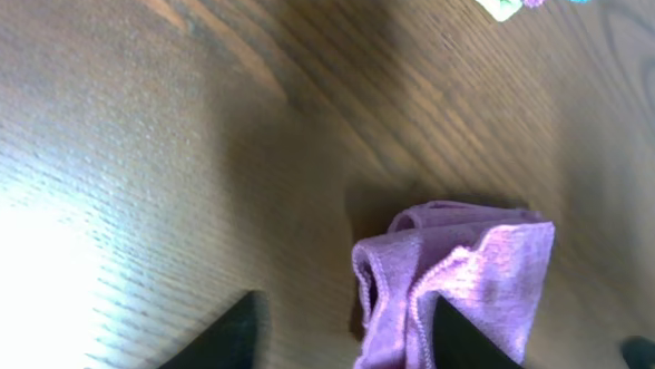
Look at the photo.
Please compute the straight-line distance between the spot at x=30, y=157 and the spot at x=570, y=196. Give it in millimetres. about 385 mm
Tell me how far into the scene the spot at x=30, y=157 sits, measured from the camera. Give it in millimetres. about 161 mm
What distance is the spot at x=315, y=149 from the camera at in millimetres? about 214 mm
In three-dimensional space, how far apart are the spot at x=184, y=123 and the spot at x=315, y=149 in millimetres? about 73 mm
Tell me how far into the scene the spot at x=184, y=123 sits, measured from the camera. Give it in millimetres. about 185 mm
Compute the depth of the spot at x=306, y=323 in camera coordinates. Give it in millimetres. about 222 mm
